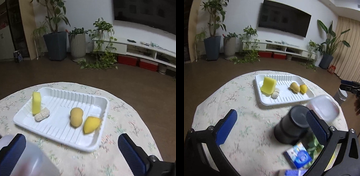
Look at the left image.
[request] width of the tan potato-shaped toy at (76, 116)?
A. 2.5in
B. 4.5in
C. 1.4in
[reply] C.
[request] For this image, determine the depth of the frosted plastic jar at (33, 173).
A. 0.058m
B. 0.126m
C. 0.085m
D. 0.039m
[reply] B.
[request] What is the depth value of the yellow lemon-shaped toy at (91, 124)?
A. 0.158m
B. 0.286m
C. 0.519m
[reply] B.
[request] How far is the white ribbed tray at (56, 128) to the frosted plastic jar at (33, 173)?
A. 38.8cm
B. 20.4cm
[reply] B.
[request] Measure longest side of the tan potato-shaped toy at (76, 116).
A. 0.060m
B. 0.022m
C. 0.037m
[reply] A.
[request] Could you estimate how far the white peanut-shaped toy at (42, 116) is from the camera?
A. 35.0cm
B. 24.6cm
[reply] A.
